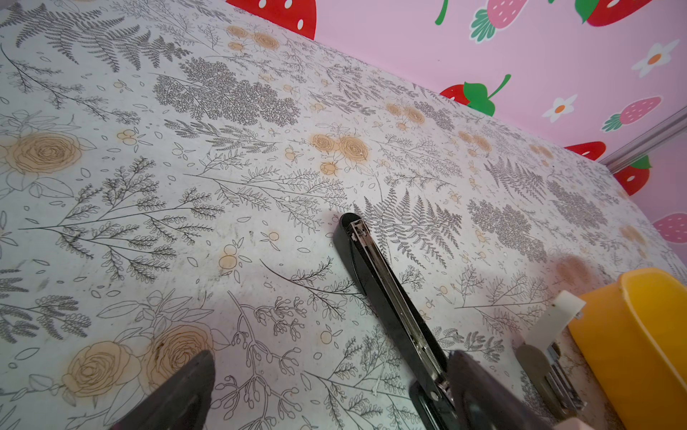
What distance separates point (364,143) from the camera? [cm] 32.6 cm.
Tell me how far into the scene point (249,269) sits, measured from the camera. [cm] 19.3 cm.
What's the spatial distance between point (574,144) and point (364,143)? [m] 0.675 m.
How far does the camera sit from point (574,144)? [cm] 63.2 cm.
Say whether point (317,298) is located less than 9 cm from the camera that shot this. No.
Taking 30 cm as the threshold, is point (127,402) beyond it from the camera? No.
